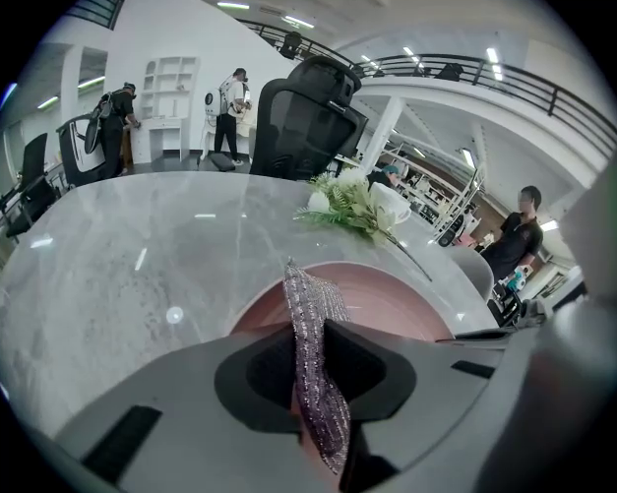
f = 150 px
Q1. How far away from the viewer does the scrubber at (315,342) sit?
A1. Maybe 8.8 cm.

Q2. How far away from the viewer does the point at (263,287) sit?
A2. Maybe 14.6 cm.

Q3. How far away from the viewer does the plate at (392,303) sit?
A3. Maybe 16.1 cm.

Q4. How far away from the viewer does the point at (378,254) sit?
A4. Maybe 26.2 cm.

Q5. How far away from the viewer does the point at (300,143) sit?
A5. Maybe 56.5 cm.

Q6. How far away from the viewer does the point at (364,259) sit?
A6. Maybe 23.7 cm.

